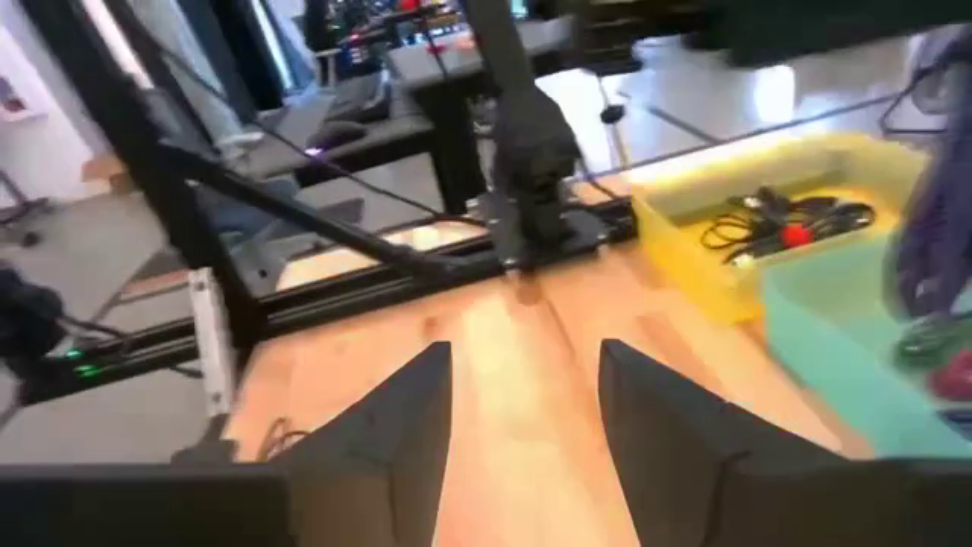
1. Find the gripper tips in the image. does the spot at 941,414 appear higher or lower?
Lower
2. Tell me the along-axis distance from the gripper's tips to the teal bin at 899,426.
5.1 inches
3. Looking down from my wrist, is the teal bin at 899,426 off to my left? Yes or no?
No
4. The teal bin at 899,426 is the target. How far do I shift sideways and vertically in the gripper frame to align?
8.7 inches right; 4.6 inches down
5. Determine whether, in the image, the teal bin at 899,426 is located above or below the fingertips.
Below
